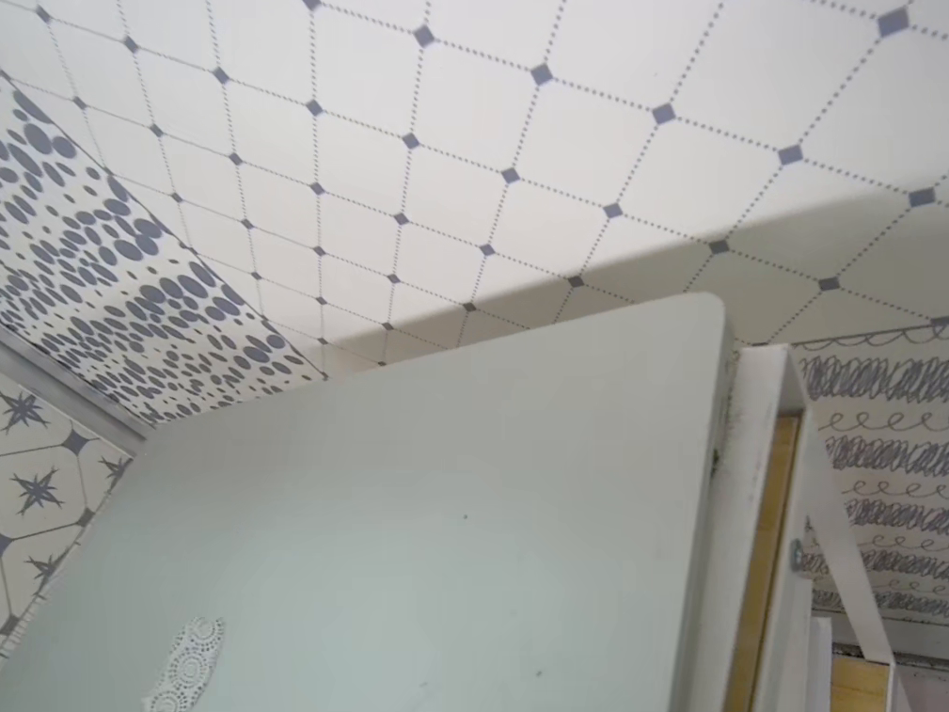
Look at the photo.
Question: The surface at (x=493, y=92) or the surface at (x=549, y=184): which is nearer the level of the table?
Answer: The surface at (x=549, y=184) is lower.

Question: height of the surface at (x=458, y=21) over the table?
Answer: Its height is 5.9 cm.

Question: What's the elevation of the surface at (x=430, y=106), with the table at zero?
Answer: It's 4.1 cm up.

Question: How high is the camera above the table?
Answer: The camera is at 11.6 cm.

